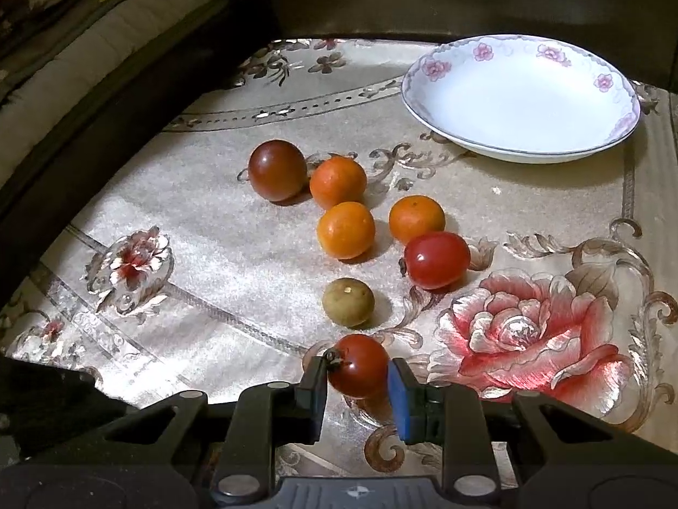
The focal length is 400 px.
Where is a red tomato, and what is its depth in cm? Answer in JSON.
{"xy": [434, 258], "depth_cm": 19.4}
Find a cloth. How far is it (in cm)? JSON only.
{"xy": [651, 248], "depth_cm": 18.9}
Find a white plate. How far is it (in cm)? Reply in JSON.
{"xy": [525, 99], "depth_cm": 28.1}
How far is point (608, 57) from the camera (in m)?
0.283
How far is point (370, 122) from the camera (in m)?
0.309
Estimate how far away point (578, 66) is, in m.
0.270
